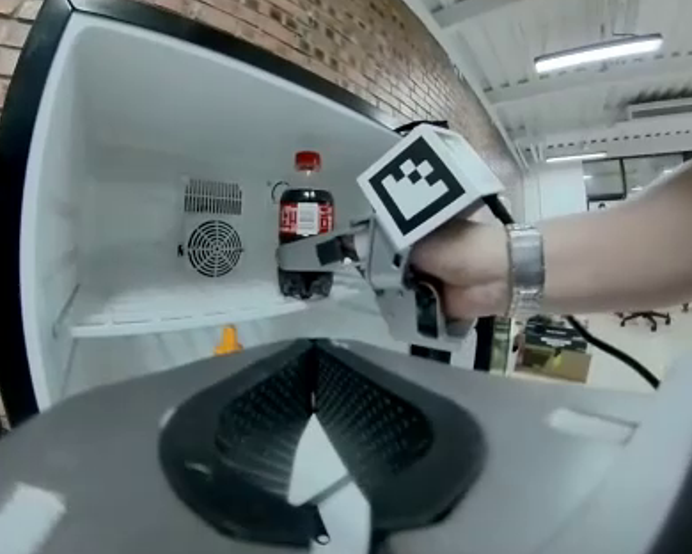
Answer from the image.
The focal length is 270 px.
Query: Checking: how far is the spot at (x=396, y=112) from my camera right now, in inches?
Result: 40.2 inches
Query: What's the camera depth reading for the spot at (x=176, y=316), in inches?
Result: 7.3 inches
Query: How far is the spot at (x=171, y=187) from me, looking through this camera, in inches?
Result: 11.3 inches
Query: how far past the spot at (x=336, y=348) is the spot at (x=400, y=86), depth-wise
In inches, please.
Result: 36.6 inches
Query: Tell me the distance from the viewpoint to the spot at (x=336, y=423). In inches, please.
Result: 4.3 inches
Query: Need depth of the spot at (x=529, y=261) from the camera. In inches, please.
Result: 6.4 inches
